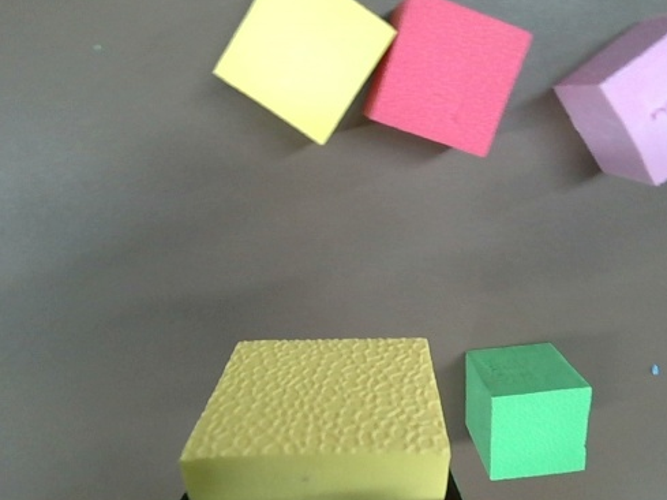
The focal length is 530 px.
Query: Hey, how wide's the red block at 448,73?
Result: 0.061 m
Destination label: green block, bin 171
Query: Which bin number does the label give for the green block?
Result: The label says the green block goes in bin 171.
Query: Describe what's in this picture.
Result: Several colored blocks, including yellow, pinkish-red, light purple and green ones, sit over a plain gray surface, with a bumpy yellow one close to the camera.
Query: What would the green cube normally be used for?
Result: Playing, stacking and building
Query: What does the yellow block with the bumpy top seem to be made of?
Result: Foam
